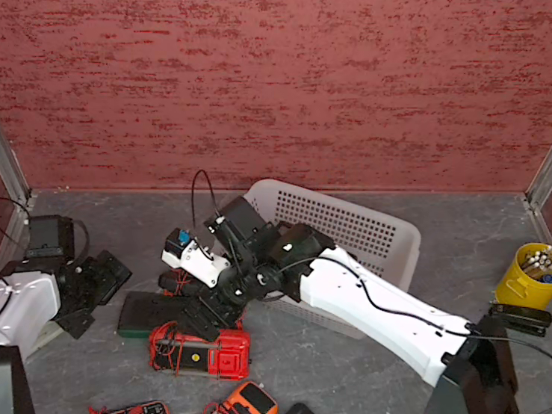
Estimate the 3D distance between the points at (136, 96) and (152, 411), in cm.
60.0
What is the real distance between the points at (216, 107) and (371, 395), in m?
0.62
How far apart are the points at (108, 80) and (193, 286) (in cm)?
43.1
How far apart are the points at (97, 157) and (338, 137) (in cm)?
52.9
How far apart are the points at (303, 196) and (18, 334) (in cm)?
68.1
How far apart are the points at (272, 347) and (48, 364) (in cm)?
40.3
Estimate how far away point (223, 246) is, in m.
0.70
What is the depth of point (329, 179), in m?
1.25
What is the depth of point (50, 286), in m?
0.65
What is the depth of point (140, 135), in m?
1.15
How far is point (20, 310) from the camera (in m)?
0.58
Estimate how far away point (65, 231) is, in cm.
77.8
